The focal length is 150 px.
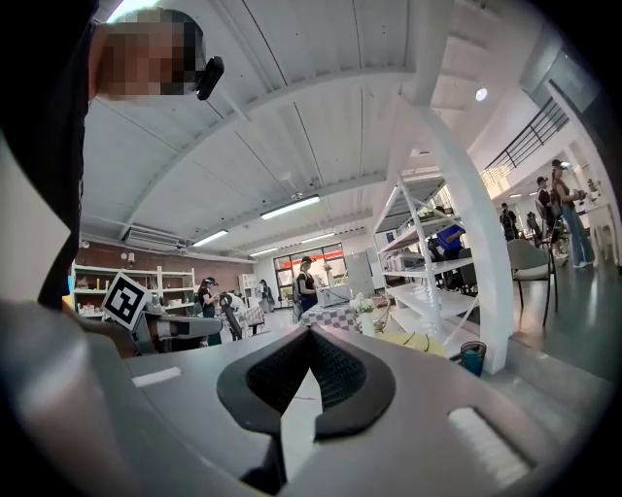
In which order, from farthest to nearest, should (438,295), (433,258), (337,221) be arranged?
(337,221)
(433,258)
(438,295)

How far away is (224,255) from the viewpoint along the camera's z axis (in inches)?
187.73

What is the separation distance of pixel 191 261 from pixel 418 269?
568.9 centimetres

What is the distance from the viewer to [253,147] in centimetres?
154.9

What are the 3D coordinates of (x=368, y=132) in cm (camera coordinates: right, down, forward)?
(78.3, -163.0, 158.7)

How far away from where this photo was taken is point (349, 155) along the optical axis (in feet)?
6.606

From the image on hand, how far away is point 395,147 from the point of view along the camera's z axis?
5.590 feet

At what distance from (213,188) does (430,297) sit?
358.5cm

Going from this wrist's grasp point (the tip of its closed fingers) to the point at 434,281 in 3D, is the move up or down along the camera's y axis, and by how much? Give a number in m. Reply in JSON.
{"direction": "down", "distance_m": 0.177}

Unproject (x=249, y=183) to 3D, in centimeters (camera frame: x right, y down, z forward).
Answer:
(-103.0, -114.4, 221.1)

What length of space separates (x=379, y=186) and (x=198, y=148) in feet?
10.568

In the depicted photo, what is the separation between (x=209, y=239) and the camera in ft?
10.048

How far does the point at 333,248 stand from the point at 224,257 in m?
3.780

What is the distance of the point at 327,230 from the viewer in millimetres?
4676

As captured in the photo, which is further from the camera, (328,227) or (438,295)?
(328,227)

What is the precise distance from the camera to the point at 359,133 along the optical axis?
1599 millimetres

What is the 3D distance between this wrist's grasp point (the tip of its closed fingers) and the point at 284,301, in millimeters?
4825

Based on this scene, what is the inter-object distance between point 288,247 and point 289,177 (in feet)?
10.345

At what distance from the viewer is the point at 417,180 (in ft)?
3.630

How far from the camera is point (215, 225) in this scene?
3220mm

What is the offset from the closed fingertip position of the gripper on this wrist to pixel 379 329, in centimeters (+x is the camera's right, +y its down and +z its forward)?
(75.1, 78.8, 129.8)

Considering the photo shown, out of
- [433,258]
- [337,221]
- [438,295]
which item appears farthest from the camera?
[337,221]

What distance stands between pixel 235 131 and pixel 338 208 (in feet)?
9.953

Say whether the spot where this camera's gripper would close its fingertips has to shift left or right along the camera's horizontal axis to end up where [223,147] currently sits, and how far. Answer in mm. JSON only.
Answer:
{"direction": "left", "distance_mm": 1070}

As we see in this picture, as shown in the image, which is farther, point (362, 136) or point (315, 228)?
point (315, 228)

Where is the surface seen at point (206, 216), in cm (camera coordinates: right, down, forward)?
(-228.2, -77.5, 276.3)

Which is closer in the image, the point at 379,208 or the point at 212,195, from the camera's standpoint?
the point at 212,195
